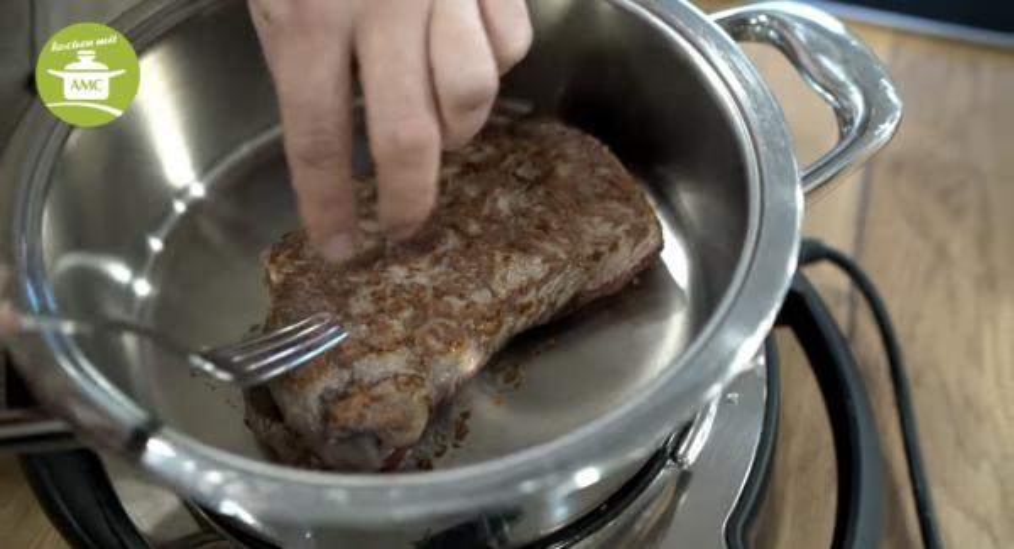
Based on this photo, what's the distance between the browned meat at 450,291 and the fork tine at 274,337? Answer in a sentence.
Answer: The distance is about 6.8 cm.
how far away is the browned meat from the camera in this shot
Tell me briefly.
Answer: Estimated at 55.2 cm.
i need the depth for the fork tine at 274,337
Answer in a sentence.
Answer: It's about 52.1 cm away.
